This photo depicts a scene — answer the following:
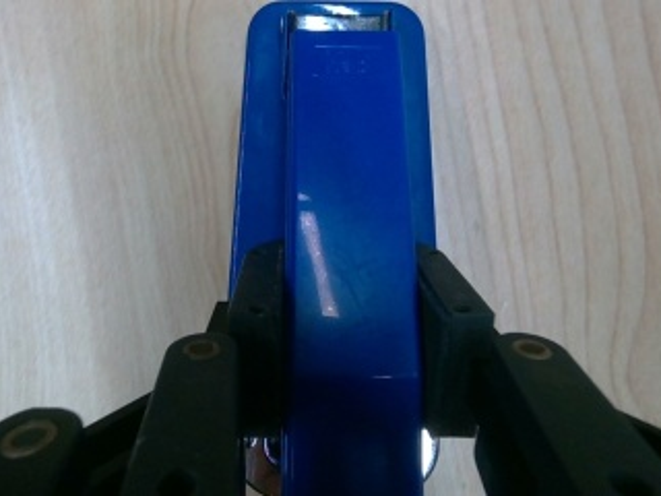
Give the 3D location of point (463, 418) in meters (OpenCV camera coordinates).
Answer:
(0.023, 0.029, 0.079)

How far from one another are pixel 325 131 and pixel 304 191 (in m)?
0.01

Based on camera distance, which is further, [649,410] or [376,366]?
[649,410]

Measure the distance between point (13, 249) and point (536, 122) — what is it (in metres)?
0.16

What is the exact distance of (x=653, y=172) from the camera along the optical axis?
0.14 metres

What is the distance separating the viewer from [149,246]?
131 mm

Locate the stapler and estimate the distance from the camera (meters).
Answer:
(345, 176), 0.086 meters

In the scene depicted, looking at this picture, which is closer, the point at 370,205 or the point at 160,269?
the point at 370,205

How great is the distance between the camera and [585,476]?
48 millimetres

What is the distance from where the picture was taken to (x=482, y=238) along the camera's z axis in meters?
0.14

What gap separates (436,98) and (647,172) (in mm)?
65

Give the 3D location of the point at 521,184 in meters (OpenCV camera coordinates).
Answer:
(0.056, -0.018, 0.135)

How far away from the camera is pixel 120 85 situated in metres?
0.13

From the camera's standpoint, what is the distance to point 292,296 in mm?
81

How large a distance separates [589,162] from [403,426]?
102mm

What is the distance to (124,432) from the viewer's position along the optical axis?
6.4 cm

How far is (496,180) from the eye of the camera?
0.441 ft
